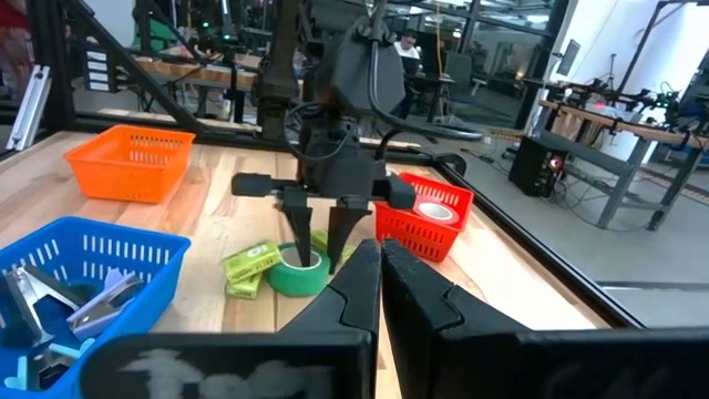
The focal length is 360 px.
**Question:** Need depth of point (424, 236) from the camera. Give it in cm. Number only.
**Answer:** 45.3

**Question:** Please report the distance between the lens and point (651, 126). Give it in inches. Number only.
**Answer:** 107.8

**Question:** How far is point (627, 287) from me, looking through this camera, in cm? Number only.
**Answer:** 205.8

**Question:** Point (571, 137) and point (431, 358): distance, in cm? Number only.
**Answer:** 410.8

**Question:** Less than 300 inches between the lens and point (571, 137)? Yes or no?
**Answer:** Yes.

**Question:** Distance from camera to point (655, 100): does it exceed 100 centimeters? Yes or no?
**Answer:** Yes.

